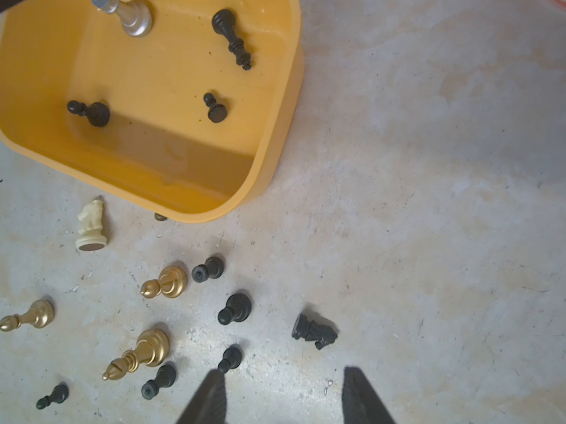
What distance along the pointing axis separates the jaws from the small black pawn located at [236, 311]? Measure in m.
0.115 metres from the fingertips.
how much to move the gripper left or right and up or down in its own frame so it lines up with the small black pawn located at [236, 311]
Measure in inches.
Shift 1.6 inches left and 3.8 inches down.
